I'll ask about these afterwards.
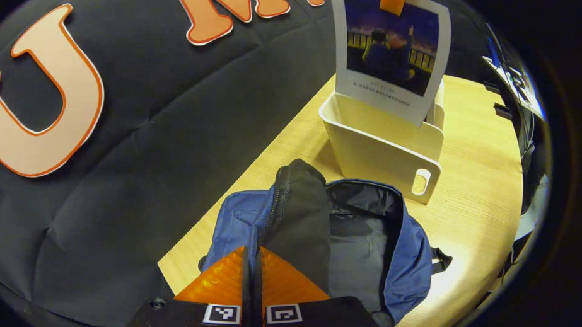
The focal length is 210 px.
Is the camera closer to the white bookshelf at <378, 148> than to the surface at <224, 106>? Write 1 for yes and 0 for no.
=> 1
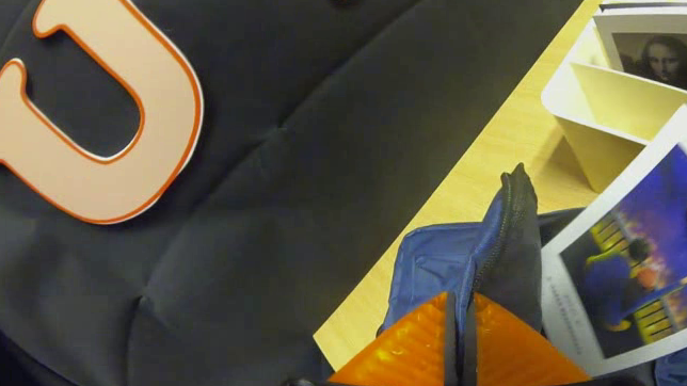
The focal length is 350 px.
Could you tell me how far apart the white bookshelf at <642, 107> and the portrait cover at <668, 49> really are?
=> Roughly 9.5 cm.
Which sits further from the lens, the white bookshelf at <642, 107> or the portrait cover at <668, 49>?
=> The white bookshelf.
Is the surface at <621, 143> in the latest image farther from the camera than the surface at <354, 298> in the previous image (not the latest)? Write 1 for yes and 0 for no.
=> 1
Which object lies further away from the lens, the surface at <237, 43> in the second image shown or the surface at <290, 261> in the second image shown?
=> The surface at <290, 261> in the second image shown.
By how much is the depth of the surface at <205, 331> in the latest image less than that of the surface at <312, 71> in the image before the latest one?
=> 17.0 cm.
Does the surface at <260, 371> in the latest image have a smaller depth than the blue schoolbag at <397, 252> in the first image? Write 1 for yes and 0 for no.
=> 0
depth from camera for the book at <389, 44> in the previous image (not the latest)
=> Roughly 24.7 cm.
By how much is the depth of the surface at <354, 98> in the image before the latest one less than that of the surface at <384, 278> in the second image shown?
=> 21.8 cm.
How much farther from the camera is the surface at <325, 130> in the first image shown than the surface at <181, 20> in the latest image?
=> 30.0 cm.
